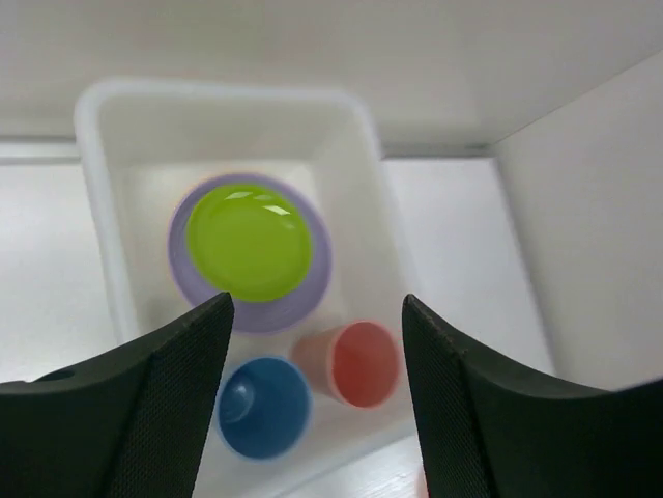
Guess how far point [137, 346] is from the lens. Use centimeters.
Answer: It's roughly 9.4 centimeters from the lens.
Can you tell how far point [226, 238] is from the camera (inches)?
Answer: Approximately 19.0 inches.
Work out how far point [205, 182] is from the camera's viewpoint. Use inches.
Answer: 18.9 inches or so.
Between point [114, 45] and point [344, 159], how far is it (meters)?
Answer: Around 0.279 meters.
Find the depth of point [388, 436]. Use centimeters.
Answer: 40.4 centimeters from the camera.
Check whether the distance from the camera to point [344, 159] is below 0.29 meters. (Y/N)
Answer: N
